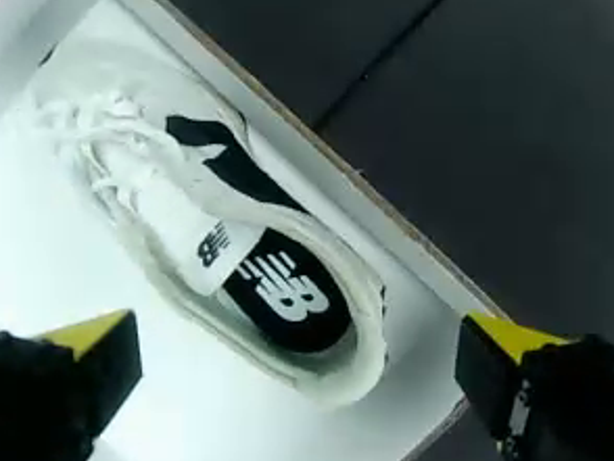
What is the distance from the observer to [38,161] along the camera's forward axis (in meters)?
0.302

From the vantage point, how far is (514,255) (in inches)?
12.47

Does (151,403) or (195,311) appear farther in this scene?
(151,403)

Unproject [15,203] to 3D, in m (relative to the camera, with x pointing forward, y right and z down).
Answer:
(0.303, -0.237, -0.014)

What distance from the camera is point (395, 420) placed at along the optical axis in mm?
256

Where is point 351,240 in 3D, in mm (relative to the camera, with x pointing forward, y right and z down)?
(308, 31, 8)

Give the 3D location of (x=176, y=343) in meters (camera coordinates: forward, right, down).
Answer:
(0.311, -0.095, 0.086)

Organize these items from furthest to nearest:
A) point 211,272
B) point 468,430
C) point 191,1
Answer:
point 468,430, point 191,1, point 211,272

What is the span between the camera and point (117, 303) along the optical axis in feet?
1.013

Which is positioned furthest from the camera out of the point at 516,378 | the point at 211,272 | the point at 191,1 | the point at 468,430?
the point at 468,430

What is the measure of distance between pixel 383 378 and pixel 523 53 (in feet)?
0.914

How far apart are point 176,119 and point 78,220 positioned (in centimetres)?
12.9

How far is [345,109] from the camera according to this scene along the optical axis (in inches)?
12.09

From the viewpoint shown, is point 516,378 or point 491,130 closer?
point 516,378

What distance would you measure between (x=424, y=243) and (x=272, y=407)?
0.608 feet

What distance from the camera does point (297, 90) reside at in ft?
1.003

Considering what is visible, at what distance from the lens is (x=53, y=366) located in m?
0.067

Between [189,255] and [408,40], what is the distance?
0.224m

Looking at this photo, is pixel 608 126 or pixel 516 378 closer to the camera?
pixel 516 378

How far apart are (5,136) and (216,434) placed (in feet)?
0.976

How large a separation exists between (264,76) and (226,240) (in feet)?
0.469

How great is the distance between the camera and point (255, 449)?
0.317 metres

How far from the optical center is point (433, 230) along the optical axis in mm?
315
